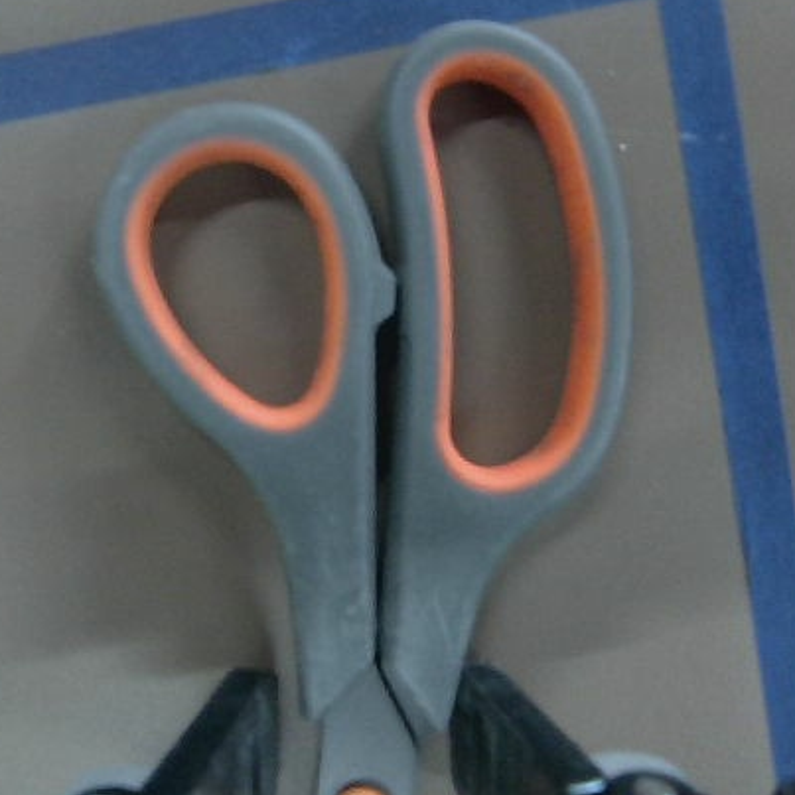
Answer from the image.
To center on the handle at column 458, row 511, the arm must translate right.
